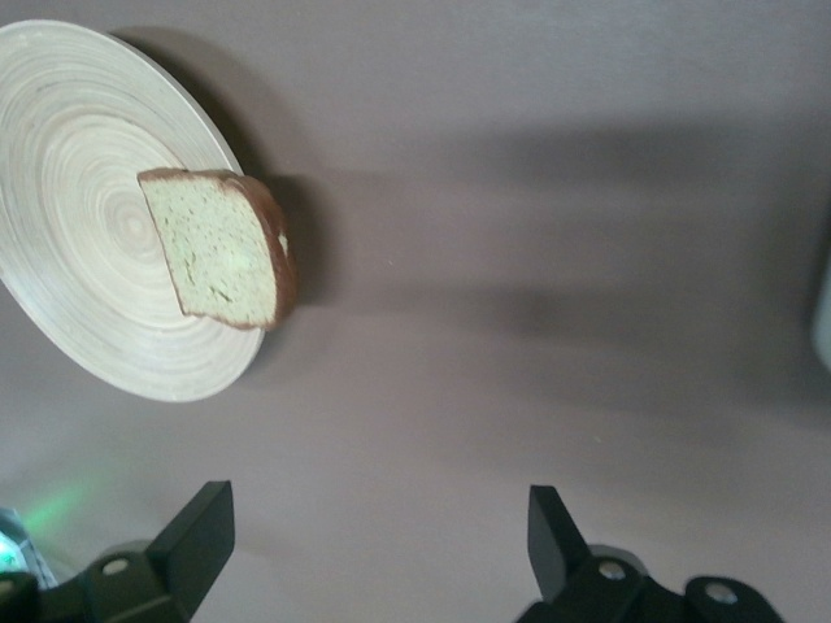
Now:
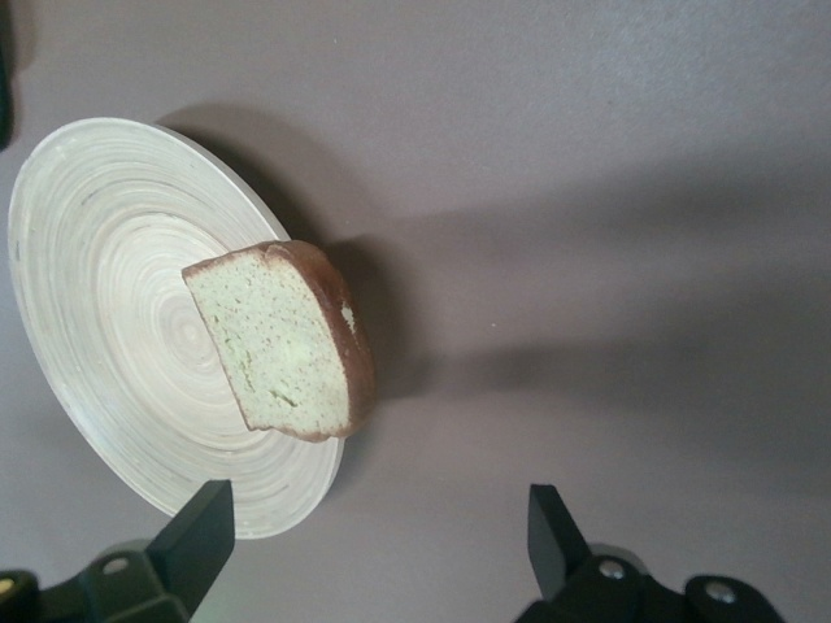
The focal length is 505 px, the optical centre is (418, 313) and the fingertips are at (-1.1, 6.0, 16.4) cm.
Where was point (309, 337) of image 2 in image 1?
[251, 253]
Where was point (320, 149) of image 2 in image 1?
[272, 97]
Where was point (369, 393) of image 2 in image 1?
[291, 299]
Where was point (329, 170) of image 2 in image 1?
[278, 116]
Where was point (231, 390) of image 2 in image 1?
[171, 280]
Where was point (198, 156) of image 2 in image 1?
[167, 84]
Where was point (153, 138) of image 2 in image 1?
[125, 56]
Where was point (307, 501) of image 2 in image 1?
[227, 375]
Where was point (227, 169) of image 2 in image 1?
[193, 101]
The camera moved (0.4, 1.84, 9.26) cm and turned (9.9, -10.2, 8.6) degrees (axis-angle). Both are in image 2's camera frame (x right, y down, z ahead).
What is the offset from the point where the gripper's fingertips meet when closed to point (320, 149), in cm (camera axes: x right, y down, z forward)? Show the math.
In image 1: (272, 97)
Lens distortion: small
Corrected for the turn = (272, 97) rotated by (-9.9, 10.2, -8.6) degrees = (349, 215)
Disparity in y = 215 - 149 = 66 px
Pixels from centre = 215 - 313 = -98 px
Depth = (focal length × move down - pixels from centre × move ahead) / disparity = (505 × 1.84 - (-98) × 9.26) / 66 = (929.2 - (-907.48)) / 66 = 1836.68 / 66 = 27.8 cm
Right of the camera = (x - centre x) × depth / focal length = (320 - 418) × 27.8 / 505 = -5.4 cm
Down from the camera = (y - centre y) × depth / focal length = (149 - 313) × 27.8 / 505 = -9.0 cm
From the fingertips = (right, down, depth) - fingertips = (-5.4, -9.0, 27.8) - (-1.1, 6.0, 16.4) = (-4.3, -15.0, 11.4) cm
Would closing now pinch that exact spot? no
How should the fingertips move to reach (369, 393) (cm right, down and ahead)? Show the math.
In image 1: (291, 299)
Lens distortion: small
Corrected for the turn = (291, 299) rotated by (-9.9, 10.2, -8.6) degrees = (388, 398)
Disparity in x = 388 - 369 = 19 px
Pixels from centre = 388 - 418 = -30 px
Depth = (focal length × move right - pixels from centre × move ahead) / disparity = (505 × 0.4 - (-30) × 9.26) / 19 = (202 - (-277.8)) / 19 = 479.8 / 19 = 25.3 cm
Right of the camera = (x - centre x) × depth / focal length = (369 - 418) × 25.3 / 505 = -2.5 cm
Down from the camera = (y - centre y) × depth / focal length = (393 - 313) × 25.3 / 505 = 4.0 cm
From the fingertips = (right, down, depth) - fingertips = (-2.5, 4.0, 25.3) - (-1.1, 6.0, 16.4) = (-1.4, -2.0, 8.9) cm
Would closing now pinch that exact spot? no
